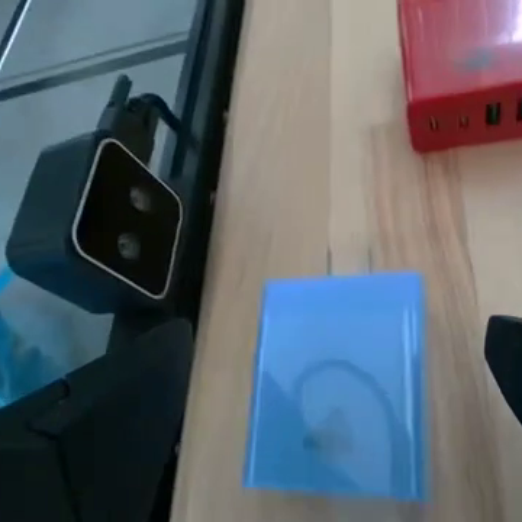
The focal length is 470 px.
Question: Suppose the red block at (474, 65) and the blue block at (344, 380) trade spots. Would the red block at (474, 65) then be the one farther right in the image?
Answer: no

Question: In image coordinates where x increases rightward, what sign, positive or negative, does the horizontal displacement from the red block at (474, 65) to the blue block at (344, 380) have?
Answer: negative

